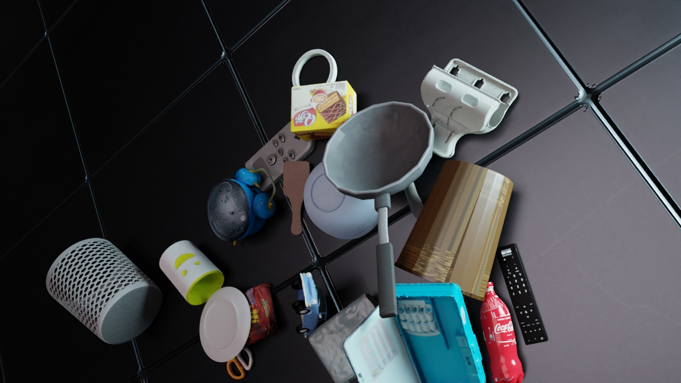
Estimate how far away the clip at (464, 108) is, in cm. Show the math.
Opposite edges: (480, 69), (435, 154)
Physical size parallel to the image plane ≈ 14.5 cm
Size in the image = √((480 - 435)² + (154 - 69)²) = 96 px
Focal length ≈ 490 px
Distance from the camera = focal length × physical size / size in the image = 490 × 14.5 / 96 = 74.0 cm
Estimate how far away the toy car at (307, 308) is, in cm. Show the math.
Opposite edges: (301, 273), (311, 334)
Physical size parallel to the image plane ≈ 10.1 cm
Size in the image = √((311 - 301)² + (334 - 273)²) = 62 px
Distance from the camera = focal length × physical size / size in the image = 490 × 10.1 / 62 = 79.8 cm
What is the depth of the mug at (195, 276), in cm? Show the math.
Opposite edges: (167, 247), (212, 294)
Physical size parallel to the image plane ≈ 12.8 cm
Size in the image = √((212 - 167)² + (294 - 247)²) = 65 px
Distance from the camera = focal length × physical size / size in the image = 490 × 12.8 / 65 = 96.5 cm
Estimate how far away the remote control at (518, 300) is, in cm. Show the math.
Opposite edges: (504, 246), (537, 343)
Physical size parallel to the image plane ≈ 14.6 cm
Size in the image = √((537 - 504)² + (343 - 246)²) = 102 px
Distance from the camera = focal length × physical size / size in the image = 490 × 14.6 / 102 = 70.1 cm
